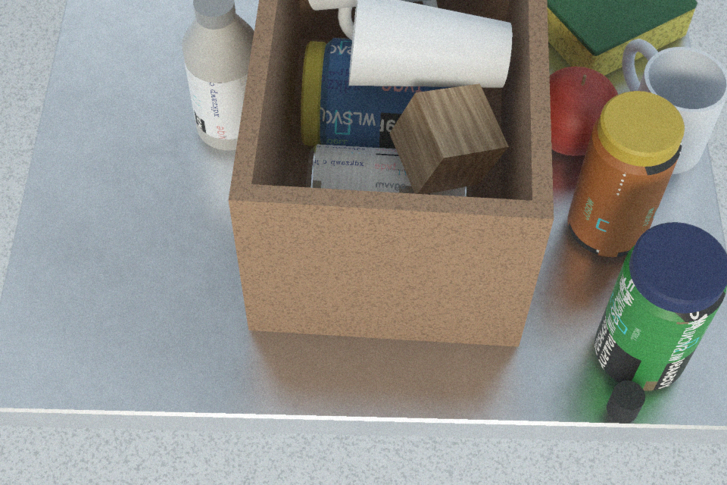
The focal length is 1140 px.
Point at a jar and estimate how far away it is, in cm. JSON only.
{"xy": [661, 305], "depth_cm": 72.4}
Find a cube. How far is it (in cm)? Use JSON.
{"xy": [447, 139], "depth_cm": 78.0}
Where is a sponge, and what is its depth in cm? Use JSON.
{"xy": [613, 28], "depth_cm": 95.6}
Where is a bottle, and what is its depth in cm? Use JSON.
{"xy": [217, 70], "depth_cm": 85.1}
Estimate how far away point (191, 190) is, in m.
0.913
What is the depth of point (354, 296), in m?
0.794
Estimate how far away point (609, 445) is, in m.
1.559
